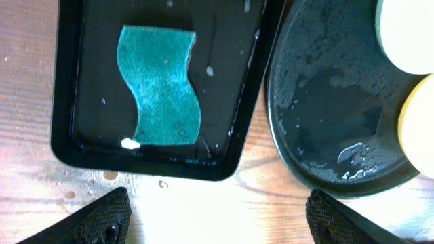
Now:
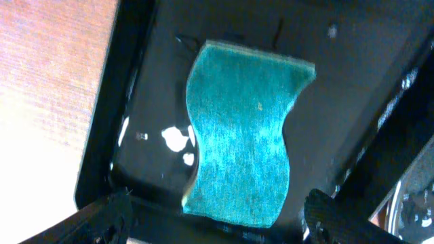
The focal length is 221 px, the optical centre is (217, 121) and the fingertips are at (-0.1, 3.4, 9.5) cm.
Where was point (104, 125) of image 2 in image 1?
[62, 96]
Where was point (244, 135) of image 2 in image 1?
[161, 81]
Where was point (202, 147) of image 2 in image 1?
[136, 96]
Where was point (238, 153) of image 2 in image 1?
[160, 94]
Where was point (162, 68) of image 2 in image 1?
[97, 48]
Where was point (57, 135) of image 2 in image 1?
[24, 114]
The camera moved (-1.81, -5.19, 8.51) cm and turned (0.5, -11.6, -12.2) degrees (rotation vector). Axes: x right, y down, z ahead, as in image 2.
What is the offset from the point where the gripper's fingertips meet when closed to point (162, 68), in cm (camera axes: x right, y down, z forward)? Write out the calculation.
Match in image 1: (97, 48)
Lens distortion: small
With the camera's turn undone = (97, 48) rotated by (-0.5, 11.6, 12.2) degrees = (166, 38)
Parallax in y = 38 − 68 = -30 px
Pixels from centre = 38 − 121 = -83 px
Depth = (focal length × move down − pixels from centre × move ahead) / parallax = (221 × (-5.19) − (-83) × 8.51) / (-30) = (-1146.99 − (-706.33)) / (-30) = -440.66 / (-30) = 14.7 cm
Right of the camera = (x − centre x) × depth / focal length = (162 − 217) × 14.7 / 221 = -3.7 cm
Down from the camera = (y − centre y) × depth / focal length = (68 − 121) × 14.7 / 221 = -3.5 cm
From the fingertips = (right, down, depth) − fingertips = (-3.7, -3.5, 14.7) − (-0.1, 3.4, 9.5) = (-3.6, -6.9, 5.2) cm
Between the fingers? no
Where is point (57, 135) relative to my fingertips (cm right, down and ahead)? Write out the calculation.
Match in image 1: (24, 114)
Lens distortion: small
With the camera's turn undone = (24, 114) rotated by (-0.5, 11.6, 12.2) degrees = (96, 86)
Parallax in y = 86 − 135 = -49 px
Pixels from centre = 86 − 121 = -35 px
Depth = (focal length × move down − pixels from centre × move ahead) / parallax = (221 × (-5.19) − (-35) × 8.51) / (-49) = (-1146.99 − (-297.85)) / (-49) = -849.14 / (-49) = 17.3 cm
Right of the camera = (x − centre x) × depth / focal length = (57 − 217) × 17.3 / 221 = -12.5 cm
Down from the camera = (y − centre y) × depth / focal length = (135 − 121) × 17.3 / 221 = 1.1 cm
From the fingertips = (right, down, depth) − fingertips = (-12.5, 1.1, 17.3) − (-0.1, 3.4, 9.5) = (-12.4, -2.3, 7.8) cm
Between the fingers? no
